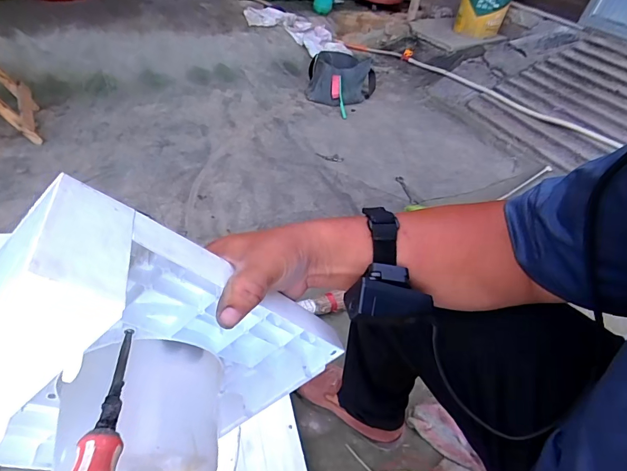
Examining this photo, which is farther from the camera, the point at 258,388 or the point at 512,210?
the point at 258,388

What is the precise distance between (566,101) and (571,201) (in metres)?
1.690

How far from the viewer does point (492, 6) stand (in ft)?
6.208

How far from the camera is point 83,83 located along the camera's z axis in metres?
1.646

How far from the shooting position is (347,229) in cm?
32.4

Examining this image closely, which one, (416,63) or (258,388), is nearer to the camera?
(258,388)

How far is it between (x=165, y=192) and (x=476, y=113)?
4.402ft

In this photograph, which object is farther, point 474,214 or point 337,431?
point 337,431

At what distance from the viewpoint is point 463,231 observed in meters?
0.334

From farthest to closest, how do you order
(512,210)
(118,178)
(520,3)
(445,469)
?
(520,3)
(118,178)
(445,469)
(512,210)

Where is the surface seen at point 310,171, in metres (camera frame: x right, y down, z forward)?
(-0.014, -0.231, 1.374)

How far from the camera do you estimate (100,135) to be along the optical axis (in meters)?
1.389

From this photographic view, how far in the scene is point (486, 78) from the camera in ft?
5.943

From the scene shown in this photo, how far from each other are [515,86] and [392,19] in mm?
975

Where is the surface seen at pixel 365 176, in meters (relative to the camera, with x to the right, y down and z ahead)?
(0.189, -0.216, 1.403)

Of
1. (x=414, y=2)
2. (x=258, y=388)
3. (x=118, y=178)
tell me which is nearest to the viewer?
(x=258, y=388)

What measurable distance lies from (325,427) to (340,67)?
1.524m

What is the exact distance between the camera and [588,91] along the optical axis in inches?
63.70

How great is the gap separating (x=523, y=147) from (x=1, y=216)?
183.1 centimetres

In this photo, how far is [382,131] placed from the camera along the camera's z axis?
5.341 feet

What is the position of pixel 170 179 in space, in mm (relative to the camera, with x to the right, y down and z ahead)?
(-492, -191, 1259)

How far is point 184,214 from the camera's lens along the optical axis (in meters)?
1.129

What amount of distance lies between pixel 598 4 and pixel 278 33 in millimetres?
1500
